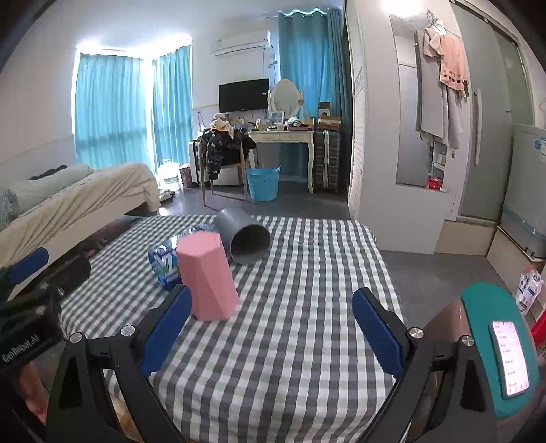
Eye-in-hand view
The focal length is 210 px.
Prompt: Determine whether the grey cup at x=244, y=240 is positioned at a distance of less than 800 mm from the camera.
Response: Yes.

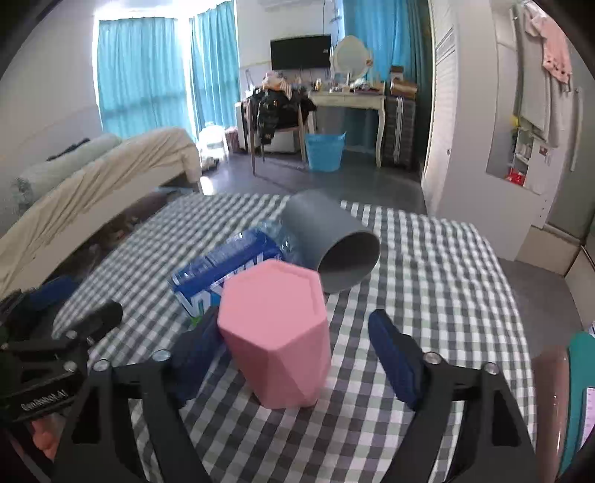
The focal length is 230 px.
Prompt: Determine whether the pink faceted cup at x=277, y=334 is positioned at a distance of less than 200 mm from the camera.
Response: Yes.

